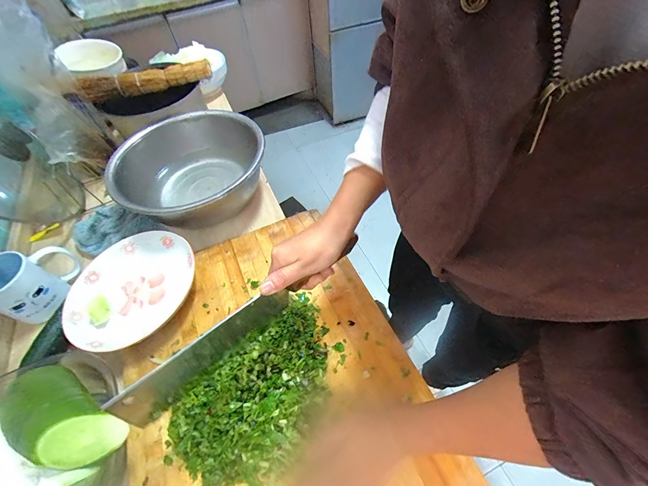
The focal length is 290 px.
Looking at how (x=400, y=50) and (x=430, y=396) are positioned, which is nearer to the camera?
(x=400, y=50)

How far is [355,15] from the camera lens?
1.526m

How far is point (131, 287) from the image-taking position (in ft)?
1.521

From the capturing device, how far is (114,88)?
59.8cm

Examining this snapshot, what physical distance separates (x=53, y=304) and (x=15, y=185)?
1.074 ft

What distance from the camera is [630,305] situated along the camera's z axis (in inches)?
4.60

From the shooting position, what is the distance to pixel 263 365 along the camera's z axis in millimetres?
376

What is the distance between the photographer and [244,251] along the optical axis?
0.496m

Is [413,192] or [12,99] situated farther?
[12,99]

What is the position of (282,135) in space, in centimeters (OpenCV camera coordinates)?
(-25.9, -67.4, 180.1)

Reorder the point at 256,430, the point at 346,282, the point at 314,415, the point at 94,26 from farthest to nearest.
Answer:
the point at 94,26
the point at 346,282
the point at 314,415
the point at 256,430

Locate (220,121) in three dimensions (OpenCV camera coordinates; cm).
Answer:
(-22.4, -26.1, 61.9)

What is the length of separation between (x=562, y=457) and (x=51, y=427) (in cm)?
41.7

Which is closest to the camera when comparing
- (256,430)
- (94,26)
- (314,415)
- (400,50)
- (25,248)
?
(400,50)

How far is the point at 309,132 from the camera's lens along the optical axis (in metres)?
1.831

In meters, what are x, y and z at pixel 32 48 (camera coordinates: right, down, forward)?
(-0.571, -0.382, 0.563)

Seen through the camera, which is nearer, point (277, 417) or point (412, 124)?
point (412, 124)

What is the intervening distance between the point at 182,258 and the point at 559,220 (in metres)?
0.482

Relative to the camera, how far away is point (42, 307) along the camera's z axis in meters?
0.450

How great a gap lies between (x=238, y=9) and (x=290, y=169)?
85.9cm

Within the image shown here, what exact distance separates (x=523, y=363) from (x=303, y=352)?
0.248 m

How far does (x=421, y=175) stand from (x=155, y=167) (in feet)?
1.912

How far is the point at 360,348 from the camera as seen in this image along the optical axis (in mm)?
395
